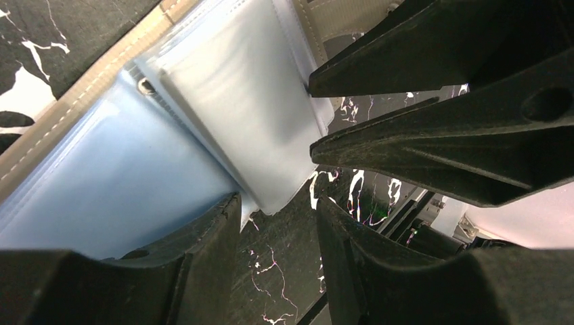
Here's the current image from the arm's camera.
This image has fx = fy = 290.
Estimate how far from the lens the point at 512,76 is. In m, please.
0.078 m
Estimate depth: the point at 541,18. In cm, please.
9.8 cm
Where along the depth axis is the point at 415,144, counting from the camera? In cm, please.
10.8 cm
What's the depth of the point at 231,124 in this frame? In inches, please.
4.7 in
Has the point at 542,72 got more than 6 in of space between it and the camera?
no
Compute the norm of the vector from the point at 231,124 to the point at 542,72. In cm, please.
9.8 cm
